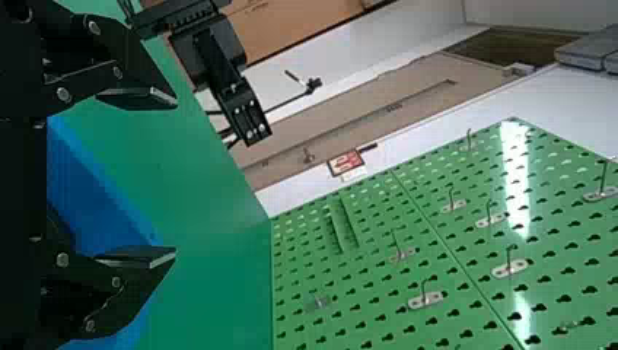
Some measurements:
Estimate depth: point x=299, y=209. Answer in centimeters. 121.9
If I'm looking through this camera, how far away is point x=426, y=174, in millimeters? 1086
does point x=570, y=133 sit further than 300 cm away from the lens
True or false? False.
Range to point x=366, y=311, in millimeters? 751
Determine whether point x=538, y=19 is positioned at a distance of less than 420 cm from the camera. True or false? True.
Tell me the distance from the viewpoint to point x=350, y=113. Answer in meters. 2.200
